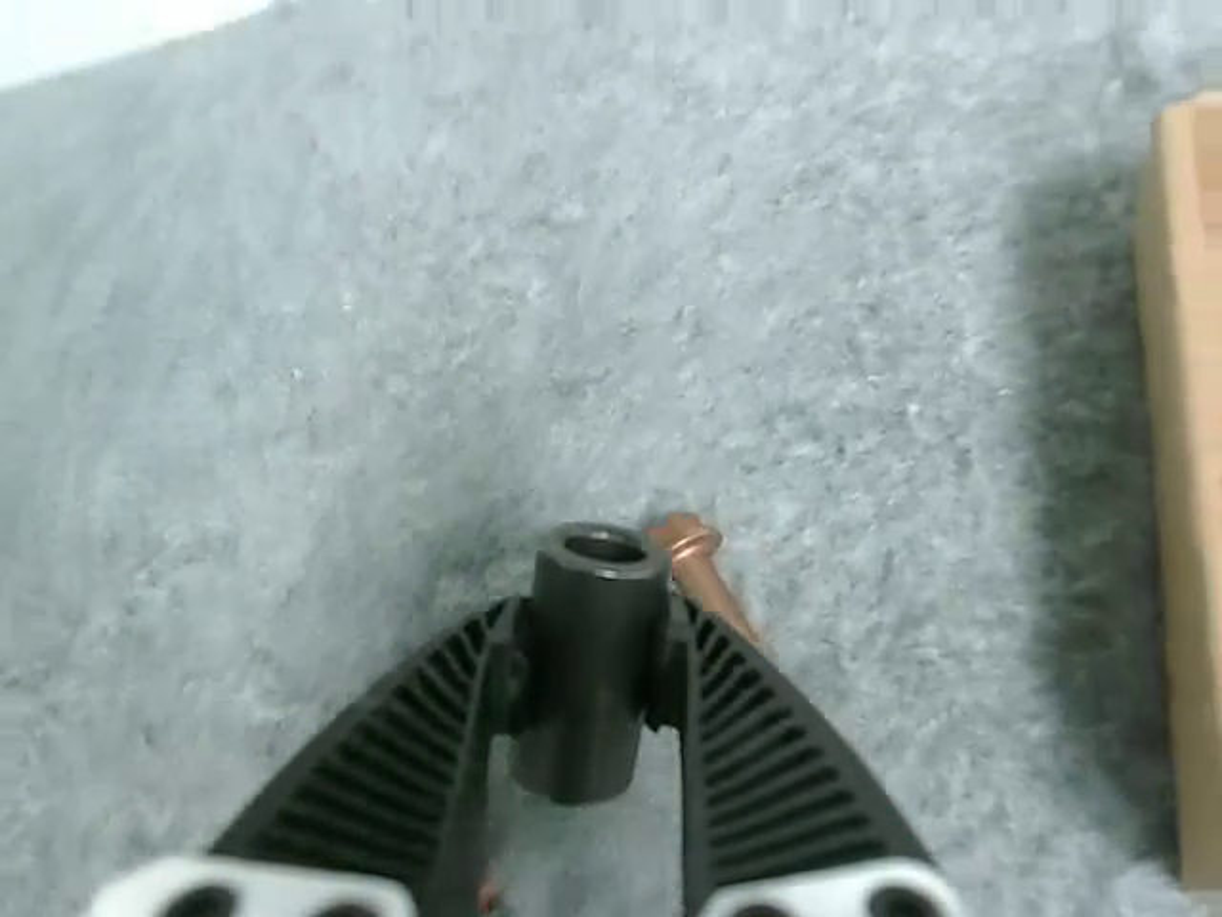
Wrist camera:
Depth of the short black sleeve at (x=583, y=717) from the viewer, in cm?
roughly 11.1 centimeters
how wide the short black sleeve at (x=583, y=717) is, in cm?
roughly 1.8 centimeters
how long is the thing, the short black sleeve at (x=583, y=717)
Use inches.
roughly 1.5 inches
